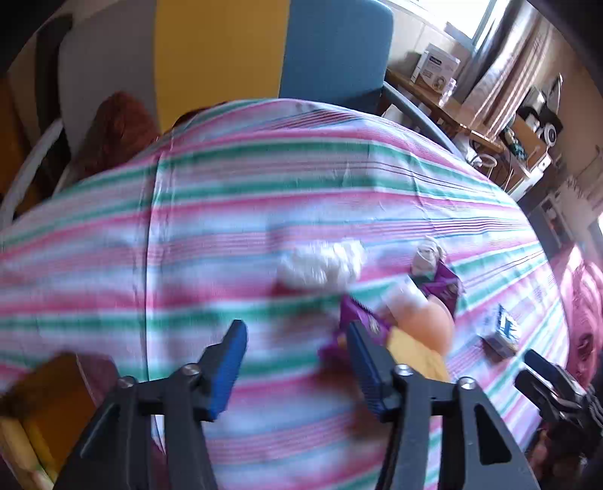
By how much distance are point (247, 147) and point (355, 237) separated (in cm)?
16.3

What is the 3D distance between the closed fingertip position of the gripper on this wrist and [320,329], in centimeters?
7.5

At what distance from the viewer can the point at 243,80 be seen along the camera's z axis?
517 millimetres

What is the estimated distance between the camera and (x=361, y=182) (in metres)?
0.269

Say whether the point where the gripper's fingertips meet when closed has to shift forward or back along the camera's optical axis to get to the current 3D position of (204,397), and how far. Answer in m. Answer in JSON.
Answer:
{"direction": "back", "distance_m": 0.066}

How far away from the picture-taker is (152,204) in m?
0.213

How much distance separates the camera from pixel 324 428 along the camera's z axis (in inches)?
6.27

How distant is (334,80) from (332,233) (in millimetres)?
658

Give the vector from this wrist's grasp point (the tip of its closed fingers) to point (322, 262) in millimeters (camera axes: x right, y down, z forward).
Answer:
(21, -35, 57)

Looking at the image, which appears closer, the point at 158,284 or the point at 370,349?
the point at 370,349

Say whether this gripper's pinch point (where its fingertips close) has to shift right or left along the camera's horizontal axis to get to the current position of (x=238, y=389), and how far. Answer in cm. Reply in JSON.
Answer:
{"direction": "left", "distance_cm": 4.6}

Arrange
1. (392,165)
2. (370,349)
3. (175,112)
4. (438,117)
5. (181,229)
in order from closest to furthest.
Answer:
(370,349) → (181,229) → (392,165) → (175,112) → (438,117)

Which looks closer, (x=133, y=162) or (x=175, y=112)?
(x=133, y=162)

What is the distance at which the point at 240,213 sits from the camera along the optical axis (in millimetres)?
232

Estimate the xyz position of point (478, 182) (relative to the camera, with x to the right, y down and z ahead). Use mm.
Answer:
(448, -200, 416)

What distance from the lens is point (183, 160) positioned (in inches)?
9.08

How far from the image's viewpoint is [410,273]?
25.1 cm

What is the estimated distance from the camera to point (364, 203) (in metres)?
0.268

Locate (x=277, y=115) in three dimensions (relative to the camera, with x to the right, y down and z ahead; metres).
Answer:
(-0.026, -0.198, 0.265)

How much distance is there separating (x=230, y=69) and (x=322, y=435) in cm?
80.1

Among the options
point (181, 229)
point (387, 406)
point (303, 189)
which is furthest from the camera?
point (303, 189)

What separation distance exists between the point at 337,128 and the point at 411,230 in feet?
0.541

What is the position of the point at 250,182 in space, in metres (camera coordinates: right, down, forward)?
(-0.051, -0.089, 0.244)

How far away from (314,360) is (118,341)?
0.177 m

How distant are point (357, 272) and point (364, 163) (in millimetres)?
151

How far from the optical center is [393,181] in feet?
0.933
